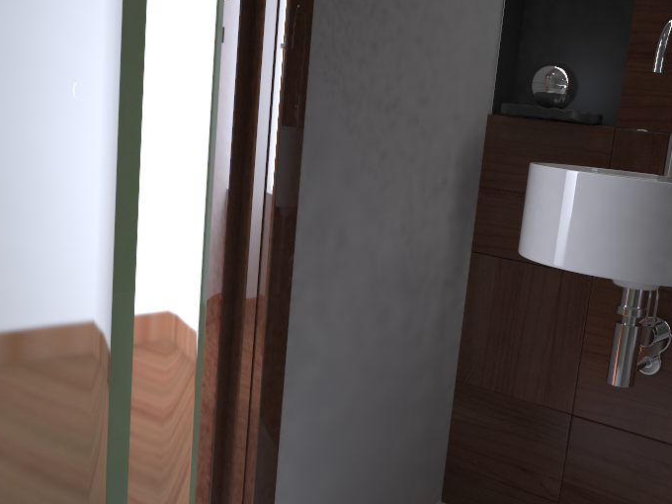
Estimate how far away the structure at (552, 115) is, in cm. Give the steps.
Opposite edges: (500, 108), (602, 118)
Actual size: about 22.2 cm
Size in the image = sqrt((602 - 500)^2 + (118 - 108)^2) = 102 px
Focal length: about 880 px
Distance from the camera = focal length * actual size / size in the image = 880 * 22.2 / 102 = 191.5 cm
